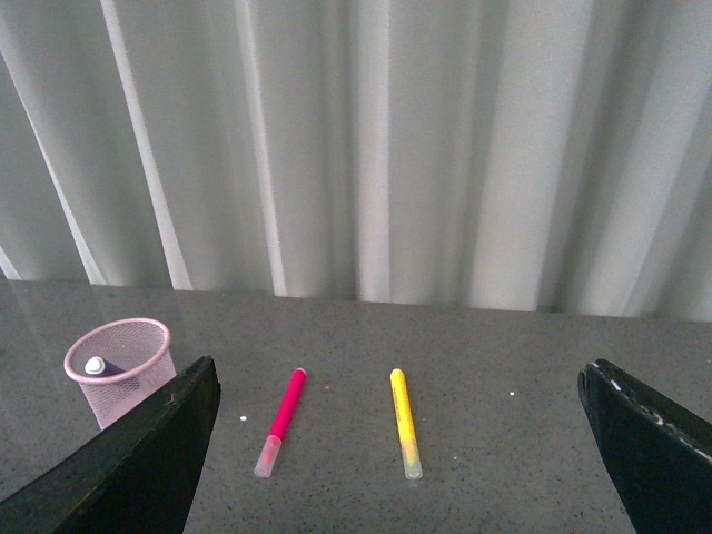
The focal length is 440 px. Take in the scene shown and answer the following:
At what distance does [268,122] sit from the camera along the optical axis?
53.3 cm

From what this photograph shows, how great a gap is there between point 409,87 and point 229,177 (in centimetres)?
28.9

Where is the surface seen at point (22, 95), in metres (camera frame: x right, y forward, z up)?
(-0.421, 0.554, 0.224)

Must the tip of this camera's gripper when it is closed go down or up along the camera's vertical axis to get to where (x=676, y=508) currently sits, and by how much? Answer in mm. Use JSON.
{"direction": "down", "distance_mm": 17}

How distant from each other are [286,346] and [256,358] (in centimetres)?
4.2

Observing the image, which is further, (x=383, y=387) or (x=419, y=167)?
(x=419, y=167)

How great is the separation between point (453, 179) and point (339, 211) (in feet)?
0.538

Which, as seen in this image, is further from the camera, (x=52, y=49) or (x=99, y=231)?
(x=99, y=231)

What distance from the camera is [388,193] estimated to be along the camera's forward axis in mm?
565

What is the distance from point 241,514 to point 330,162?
0.422 m

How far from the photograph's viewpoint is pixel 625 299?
2.006 ft

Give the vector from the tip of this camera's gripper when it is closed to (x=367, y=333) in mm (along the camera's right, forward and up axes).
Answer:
(7, 495, -59)

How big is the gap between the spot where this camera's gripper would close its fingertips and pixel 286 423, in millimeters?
381

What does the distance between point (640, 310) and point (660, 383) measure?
0.165m

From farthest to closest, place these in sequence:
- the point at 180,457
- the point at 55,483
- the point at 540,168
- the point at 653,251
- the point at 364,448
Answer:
the point at 653,251 > the point at 540,168 > the point at 364,448 > the point at 180,457 > the point at 55,483

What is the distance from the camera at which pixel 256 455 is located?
0.421 m

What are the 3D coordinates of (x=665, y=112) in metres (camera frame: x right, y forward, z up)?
(0.346, 0.491, 0.179)

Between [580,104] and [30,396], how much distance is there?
0.714 meters

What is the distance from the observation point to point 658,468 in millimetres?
76

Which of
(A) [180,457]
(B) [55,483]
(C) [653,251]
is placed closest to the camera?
(B) [55,483]

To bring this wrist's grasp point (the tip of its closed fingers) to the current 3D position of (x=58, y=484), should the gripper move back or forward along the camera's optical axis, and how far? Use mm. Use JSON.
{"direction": "back", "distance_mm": 38}

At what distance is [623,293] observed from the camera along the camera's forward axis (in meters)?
0.608

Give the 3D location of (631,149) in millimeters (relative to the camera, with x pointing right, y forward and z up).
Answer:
(329, 526, 147)

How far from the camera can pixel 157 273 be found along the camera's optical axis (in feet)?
2.417

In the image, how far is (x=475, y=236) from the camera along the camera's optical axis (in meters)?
0.618

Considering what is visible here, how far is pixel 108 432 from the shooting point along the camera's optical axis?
0.074 metres

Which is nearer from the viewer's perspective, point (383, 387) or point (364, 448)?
point (364, 448)
